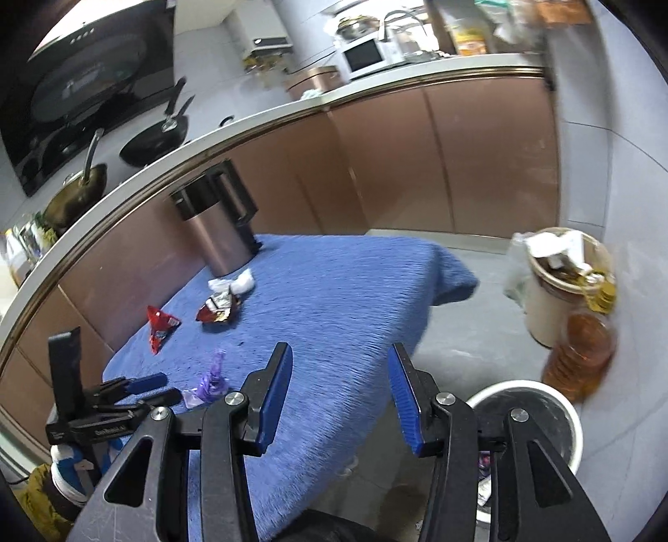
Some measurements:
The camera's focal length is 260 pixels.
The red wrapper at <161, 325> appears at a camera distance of 17 in.
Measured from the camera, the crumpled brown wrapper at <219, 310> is 16 in away.
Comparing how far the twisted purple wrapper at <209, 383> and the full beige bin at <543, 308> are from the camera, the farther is the full beige bin.
